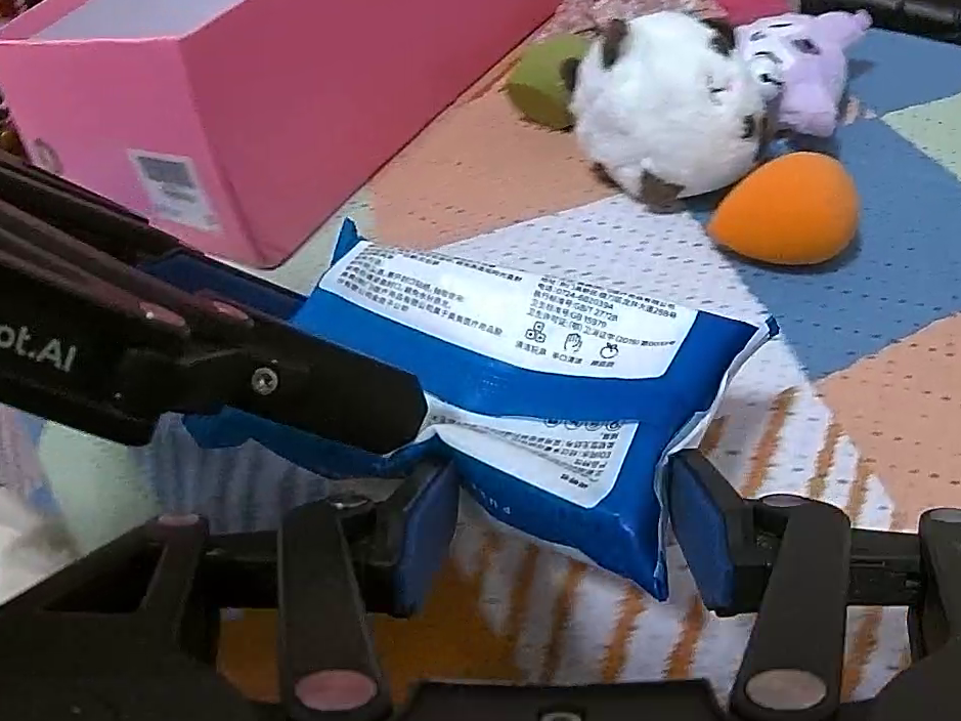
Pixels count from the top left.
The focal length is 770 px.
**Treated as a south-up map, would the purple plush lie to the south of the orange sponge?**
yes

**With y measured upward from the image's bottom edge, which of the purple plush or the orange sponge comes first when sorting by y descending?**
the purple plush

